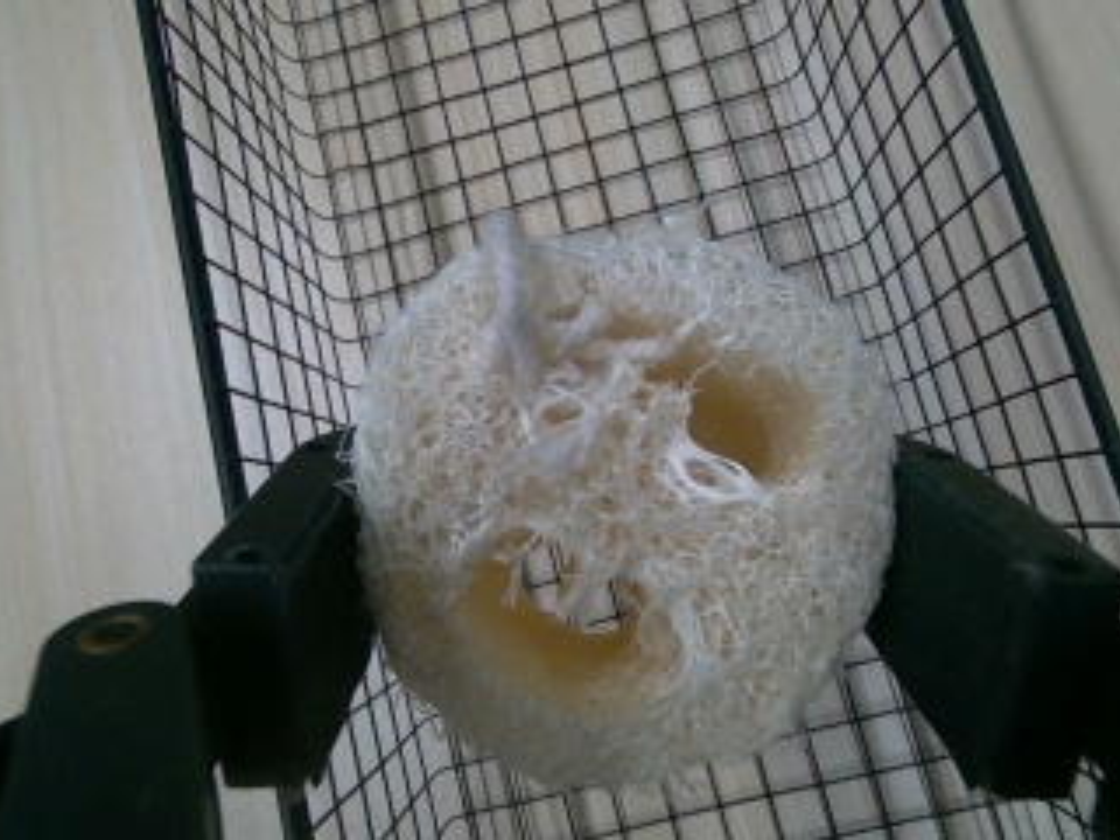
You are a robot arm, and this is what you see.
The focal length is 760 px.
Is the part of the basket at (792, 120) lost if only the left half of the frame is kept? Yes
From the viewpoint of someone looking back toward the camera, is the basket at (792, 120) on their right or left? Left
